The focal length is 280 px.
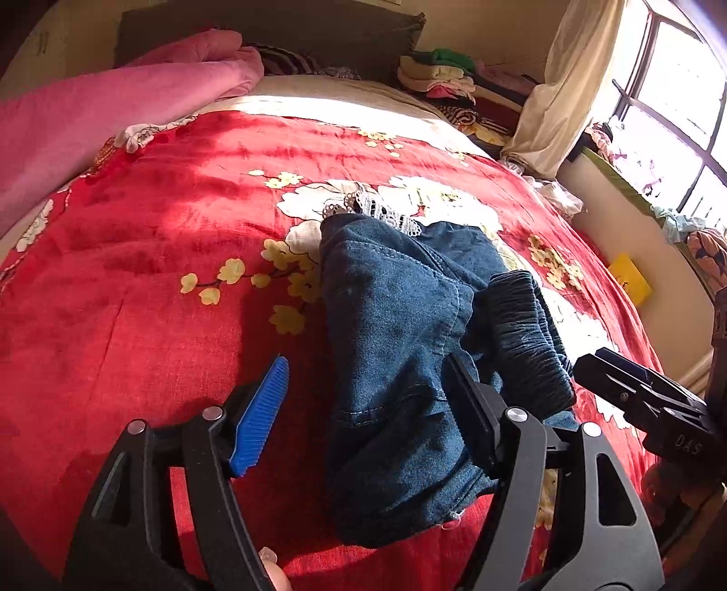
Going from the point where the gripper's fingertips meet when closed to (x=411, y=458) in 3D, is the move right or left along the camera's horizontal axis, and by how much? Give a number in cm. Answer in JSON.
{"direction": "right", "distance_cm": 1.9}

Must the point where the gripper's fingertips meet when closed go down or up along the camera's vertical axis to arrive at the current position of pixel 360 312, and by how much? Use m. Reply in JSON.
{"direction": "up", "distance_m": 0.025}

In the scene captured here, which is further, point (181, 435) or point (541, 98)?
point (541, 98)

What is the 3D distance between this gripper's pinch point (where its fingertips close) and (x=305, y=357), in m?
0.045

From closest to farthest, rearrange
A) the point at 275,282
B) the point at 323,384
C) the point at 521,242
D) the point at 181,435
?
the point at 181,435 → the point at 323,384 → the point at 275,282 → the point at 521,242

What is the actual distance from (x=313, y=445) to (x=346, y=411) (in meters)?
0.039

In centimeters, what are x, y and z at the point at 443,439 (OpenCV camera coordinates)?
(3.3, 6.0, 9.8)

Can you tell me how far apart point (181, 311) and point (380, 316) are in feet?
0.423

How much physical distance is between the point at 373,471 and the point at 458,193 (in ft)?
1.189

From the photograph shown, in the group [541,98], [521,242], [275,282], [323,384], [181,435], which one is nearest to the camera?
[181,435]

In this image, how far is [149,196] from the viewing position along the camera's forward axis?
0.698 ft

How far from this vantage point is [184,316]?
0.505ft

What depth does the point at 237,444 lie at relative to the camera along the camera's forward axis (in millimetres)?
63

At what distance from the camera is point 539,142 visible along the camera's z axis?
123.1 cm

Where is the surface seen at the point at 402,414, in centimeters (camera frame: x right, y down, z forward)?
(1.6, 5.0, 10.5)

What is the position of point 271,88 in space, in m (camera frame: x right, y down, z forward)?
(-0.324, -0.717, 0.767)

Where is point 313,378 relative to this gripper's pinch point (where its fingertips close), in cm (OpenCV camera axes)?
(-2.8, 1.6, 2.2)

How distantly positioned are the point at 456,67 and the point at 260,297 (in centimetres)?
177.6

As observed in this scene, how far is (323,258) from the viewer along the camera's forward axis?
0.560 ft

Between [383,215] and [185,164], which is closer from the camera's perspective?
[383,215]

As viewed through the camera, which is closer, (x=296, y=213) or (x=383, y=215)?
(x=383, y=215)

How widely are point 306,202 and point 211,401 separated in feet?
0.638

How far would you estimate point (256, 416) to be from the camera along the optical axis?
0.078 metres

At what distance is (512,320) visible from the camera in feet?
0.498

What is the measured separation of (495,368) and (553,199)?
4.655 feet

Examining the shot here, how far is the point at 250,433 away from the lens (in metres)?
0.072

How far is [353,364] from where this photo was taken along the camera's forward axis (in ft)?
0.383
